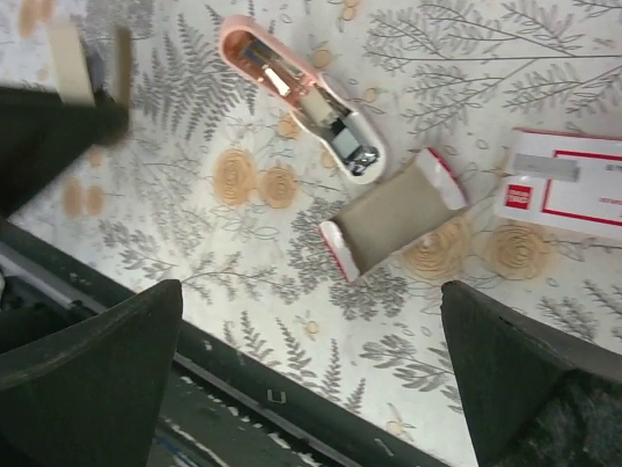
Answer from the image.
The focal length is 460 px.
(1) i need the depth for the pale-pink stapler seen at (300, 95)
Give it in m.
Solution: 0.252 metres
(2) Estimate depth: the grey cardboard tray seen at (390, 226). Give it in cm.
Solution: 24.4 centimetres
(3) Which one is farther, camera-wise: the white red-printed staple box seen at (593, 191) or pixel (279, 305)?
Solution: pixel (279, 305)
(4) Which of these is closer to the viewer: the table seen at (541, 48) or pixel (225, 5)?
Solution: the table seen at (541, 48)
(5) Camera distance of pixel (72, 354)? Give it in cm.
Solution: 8.6 centimetres
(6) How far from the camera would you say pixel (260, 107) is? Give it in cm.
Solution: 29.9 centimetres
